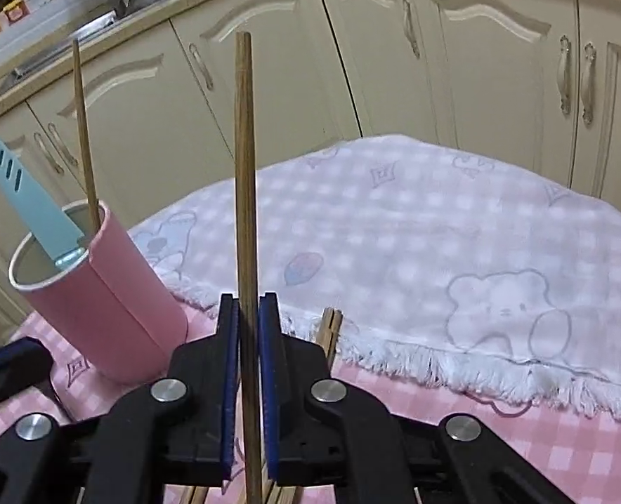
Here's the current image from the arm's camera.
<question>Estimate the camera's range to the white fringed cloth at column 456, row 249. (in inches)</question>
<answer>11.3 inches, roughly.</answer>
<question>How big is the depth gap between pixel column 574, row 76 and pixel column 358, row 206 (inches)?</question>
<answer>8.6 inches behind.</answer>
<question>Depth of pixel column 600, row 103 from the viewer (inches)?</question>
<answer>Somewhere near 21.4 inches.</answer>
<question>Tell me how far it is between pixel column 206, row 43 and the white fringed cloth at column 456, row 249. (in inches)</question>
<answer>39.0 inches</answer>
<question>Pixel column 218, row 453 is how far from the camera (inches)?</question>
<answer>About 2.8 inches.</answer>
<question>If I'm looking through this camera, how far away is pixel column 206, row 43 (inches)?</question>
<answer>Around 40.3 inches.</answer>
